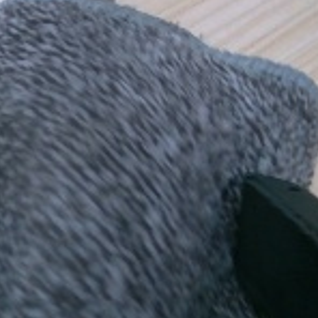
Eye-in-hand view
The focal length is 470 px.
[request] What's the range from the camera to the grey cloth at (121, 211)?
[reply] It's 8.1 cm away.
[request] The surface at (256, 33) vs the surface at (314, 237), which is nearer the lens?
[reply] The surface at (314, 237) is nearer.
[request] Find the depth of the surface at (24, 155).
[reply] 8.5 cm from the camera.
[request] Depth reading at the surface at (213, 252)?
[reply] Looks like 9.1 cm.
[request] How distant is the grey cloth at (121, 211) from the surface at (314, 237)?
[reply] It comes to 3.0 cm.
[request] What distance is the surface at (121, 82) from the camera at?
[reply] Roughly 9.2 cm.
